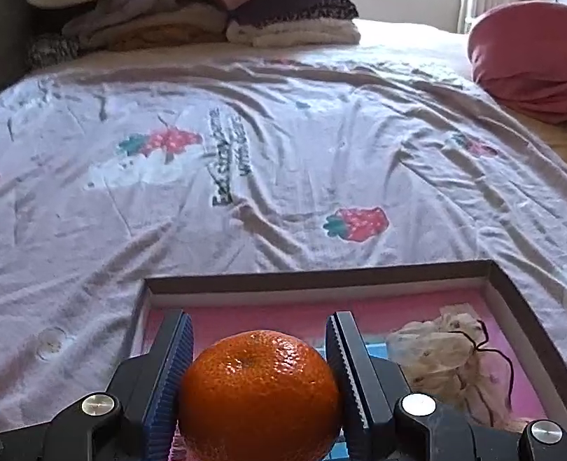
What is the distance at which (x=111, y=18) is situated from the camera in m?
1.048

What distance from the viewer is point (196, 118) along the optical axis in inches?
24.81

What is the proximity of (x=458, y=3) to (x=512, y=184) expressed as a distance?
270.1cm

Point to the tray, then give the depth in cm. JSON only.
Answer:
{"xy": [515, 317], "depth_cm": 31.5}

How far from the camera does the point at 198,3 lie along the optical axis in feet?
3.632

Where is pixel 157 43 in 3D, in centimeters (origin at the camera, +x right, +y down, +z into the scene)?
(-34.8, -51.9, 109.1)

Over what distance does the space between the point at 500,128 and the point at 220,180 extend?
452 mm

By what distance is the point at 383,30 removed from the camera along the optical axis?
135.5 cm

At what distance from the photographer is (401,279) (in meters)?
0.351

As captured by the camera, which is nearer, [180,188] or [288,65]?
[180,188]

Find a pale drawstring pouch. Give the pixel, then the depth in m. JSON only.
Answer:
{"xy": [442, 353], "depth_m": 0.252}

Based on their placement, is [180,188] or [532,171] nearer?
[180,188]

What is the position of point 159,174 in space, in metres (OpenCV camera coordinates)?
(-0.148, -0.067, 0.502)

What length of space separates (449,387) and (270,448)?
19.9 centimetres

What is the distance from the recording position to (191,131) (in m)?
0.592

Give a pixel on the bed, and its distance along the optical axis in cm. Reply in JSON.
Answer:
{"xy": [270, 179], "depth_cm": 50.4}

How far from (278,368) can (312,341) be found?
9.13 inches

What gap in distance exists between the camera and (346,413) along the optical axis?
0.090m

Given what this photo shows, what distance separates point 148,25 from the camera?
3.529 feet

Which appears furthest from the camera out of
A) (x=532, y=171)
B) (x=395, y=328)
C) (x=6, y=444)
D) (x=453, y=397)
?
(x=532, y=171)
